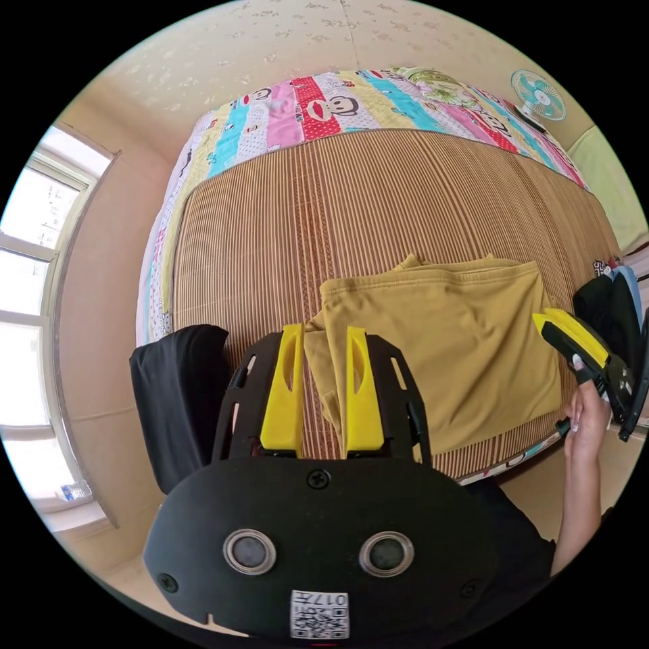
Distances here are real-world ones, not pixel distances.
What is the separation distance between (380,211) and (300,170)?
231mm

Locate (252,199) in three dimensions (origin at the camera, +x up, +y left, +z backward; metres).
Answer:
(0.315, 0.180, -0.369)

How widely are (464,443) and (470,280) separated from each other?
0.942 feet

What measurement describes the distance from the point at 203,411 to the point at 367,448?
29.5 centimetres

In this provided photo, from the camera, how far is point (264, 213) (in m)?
0.360

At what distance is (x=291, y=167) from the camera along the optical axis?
14.14 inches

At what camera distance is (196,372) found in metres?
0.254

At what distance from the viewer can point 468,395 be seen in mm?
249

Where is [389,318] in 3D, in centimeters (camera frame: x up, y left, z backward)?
(2.1, -9.5, -28.8)

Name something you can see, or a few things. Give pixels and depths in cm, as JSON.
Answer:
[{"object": "ribbed bamboo mat", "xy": [284, 223], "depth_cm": 35.2}, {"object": "folded mustard-yellow long sleeve", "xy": [439, 351], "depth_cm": 26.6}]

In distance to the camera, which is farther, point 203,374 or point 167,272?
point 167,272

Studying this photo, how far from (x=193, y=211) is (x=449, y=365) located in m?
0.721

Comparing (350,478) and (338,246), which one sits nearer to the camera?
(350,478)

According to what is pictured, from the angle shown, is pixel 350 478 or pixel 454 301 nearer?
pixel 350 478

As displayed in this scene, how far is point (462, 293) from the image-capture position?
26.6 centimetres

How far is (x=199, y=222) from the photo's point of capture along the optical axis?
394 millimetres

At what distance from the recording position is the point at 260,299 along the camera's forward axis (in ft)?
1.154

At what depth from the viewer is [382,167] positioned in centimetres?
31.9
